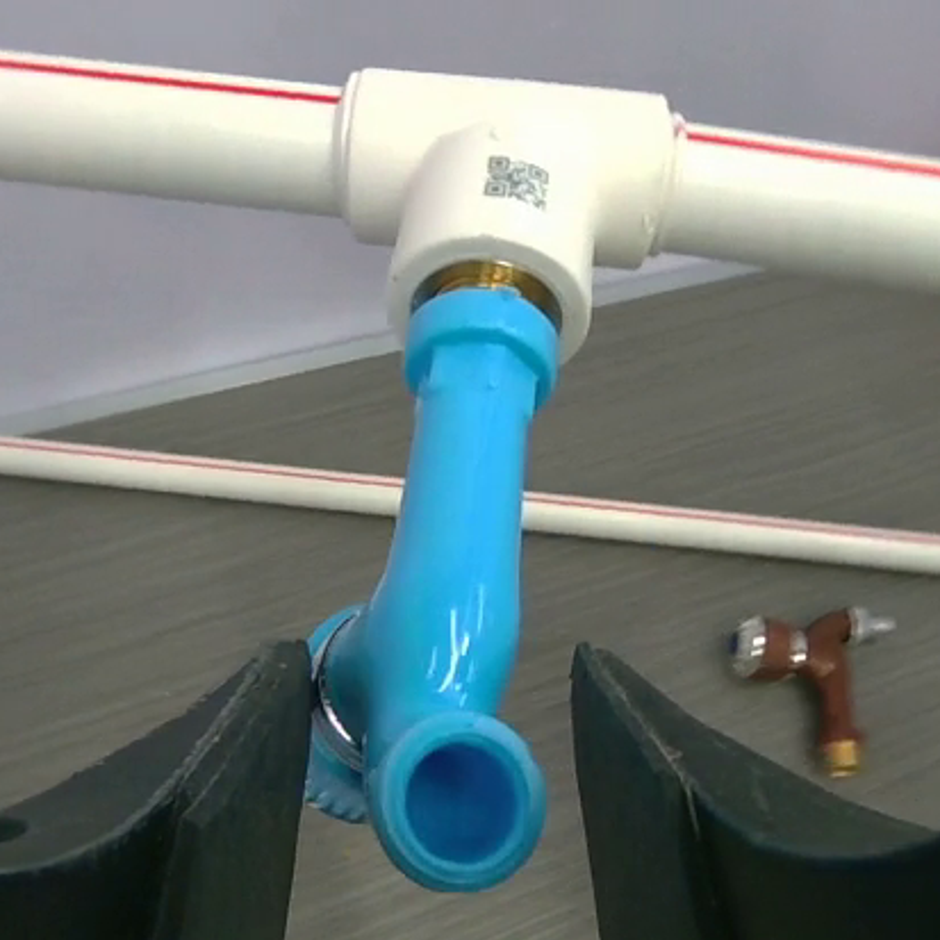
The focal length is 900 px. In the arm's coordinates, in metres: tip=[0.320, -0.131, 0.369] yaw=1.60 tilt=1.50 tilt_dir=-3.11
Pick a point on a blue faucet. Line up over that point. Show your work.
Blue faucet: at (456, 615)
Going straight down, the gripper lands at: (441, 660)
Error right in the image ≈ 0.002 m
Error up in the image ≈ -0.008 m (as if seen from straight overhead; perspective puts the point's pixel above the landing spot)
Image right, in the arm's axes = (cos(yaw), sin(yaw)) = (cos(1.60), sin(1.60)) = (-0.029, 1.000)
Image up, in the arm's axes = (-sin(yaw), cos(yaw)) = (-1.000, -0.029)
Move = error right · image right + error up · image up = 0.002 · (-0.029, 1.000) + (-0.008) · (-1.000, -0.029) = (0.008, 0.002) m
New position = tip + move = (0.320, -0.131) + (0.008, 0.002) = (0.328, -0.129) m
Distance to move = √(0.008² + 0.002²) = 0.008 m
Lined up before moving (within 0.02 m)? 0.008 < 0.02, so yes
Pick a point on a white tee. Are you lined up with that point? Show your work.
White tee: at (506, 194)
Going straight down, the gripper lands at: (441, 660)
Error right in the image ≈ 0.010 m
Error up in the image ≈ 0.068 m
Image right, in the arm's axes = (cos(yaw), sin(yaw)) = (cos(1.60), sin(1.60)) = (-0.029, 1.000)
Image up, in the arm's axes = (-sin(yaw), cos(yaw)) = (-1.000, -0.029)
Move = error right · image right + error up · image up = 0.010 · (-0.029, 1.000) + 0.068 · (-1.000, -0.029) = (-0.068, 0.008) m
New position = tip + move = (0.320, -0.131) + (-0.068, 0.008) = (0.252, -0.123) m
Distance to move = √((-0.068)² + 0.008²) = 0.068 m
Lined up (within 0.02 m)? 0.068 ≥ 0.02, so no
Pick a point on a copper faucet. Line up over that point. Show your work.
Copper faucet: at (806, 661)
Going straight down, the gripper lands at: (441, 660)
Error right in the image ≈ 0.225 m
Error up in the image ≈ 0.181 m
Image right, in the arm's axes = (cos(yaw), sin(yaw)) = (cos(1.60), sin(1.60)) = (-0.029, 1.000)
Image up, in the arm's axes = (-sin(yaw), cos(yaw)) = (-1.000, -0.029)
Move = error right · image right + error up · image up = 0.225 · (-0.029, 1.000) + 0.181 · (-1.000, -0.029) = (-0.188, 0.220) m
New position = tip + move = (0.320, -0.131) + (-0.188, 0.220) = (0.132, 0.089) m
Distance to move = √((-0.188)² + 0.220²) = 0.289 m
Lined up before moving (within 0.02 m)? 0.289 ≥ 0.02, so no
